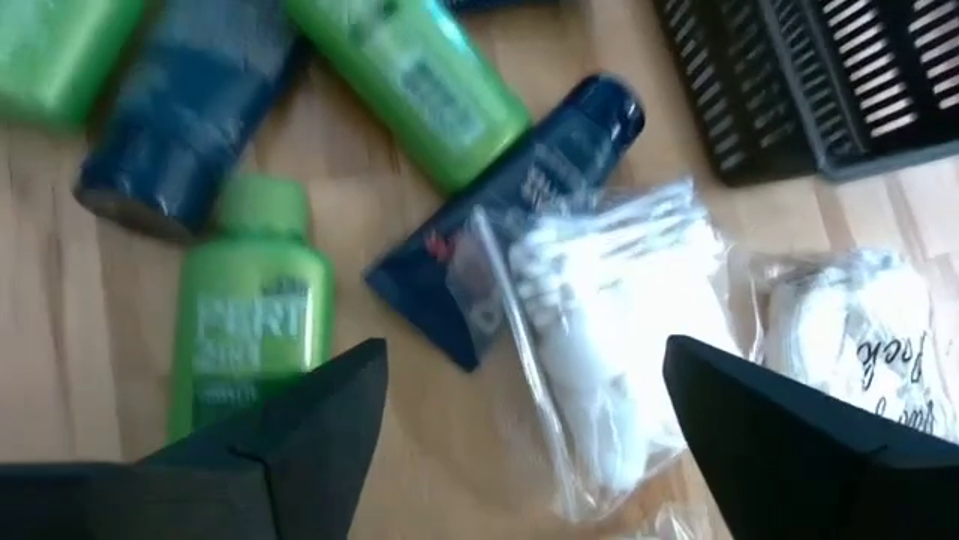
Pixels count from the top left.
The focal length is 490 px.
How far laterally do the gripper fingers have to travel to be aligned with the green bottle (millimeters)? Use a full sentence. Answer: Relative to the jaws, the side-to-side position of the green bottle is 67 mm left.
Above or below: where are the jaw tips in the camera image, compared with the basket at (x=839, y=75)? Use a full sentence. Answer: In the camera image, the jaw tips are below the basket at (x=839, y=75).
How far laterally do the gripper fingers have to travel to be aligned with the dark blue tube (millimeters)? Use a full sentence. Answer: Relative to the jaws, the side-to-side position of the dark blue tube is 4 mm left.
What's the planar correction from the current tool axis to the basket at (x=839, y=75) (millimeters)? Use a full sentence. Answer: It's 153 mm right and 62 mm up in the gripper's frame.
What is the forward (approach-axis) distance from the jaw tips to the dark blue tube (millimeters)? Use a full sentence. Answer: The approach depth from the fingertips to the dark blue tube is about 52 mm.
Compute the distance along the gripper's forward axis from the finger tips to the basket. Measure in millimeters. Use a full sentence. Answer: The forward distance from the fingertips along the tool axis to the basket is 146 mm.
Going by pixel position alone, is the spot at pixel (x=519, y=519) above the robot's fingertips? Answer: No.
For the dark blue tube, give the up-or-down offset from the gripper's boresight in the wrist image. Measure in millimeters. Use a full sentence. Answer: Seen from the wrist camera, the dark blue tube sits off the gripper axis vertically, at 24 mm up.
